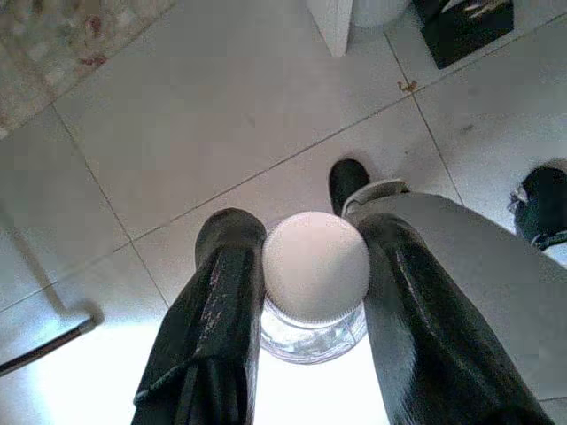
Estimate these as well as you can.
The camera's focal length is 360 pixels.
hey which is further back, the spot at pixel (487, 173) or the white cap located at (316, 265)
the spot at pixel (487, 173)
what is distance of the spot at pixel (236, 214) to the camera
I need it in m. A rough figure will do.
about 0.10 m
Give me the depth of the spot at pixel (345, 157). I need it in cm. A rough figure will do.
about 62 cm
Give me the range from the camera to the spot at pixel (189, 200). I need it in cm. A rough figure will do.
about 69 cm
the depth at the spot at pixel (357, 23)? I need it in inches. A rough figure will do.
about 19 in
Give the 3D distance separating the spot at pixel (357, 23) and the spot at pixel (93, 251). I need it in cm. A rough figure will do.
about 67 cm
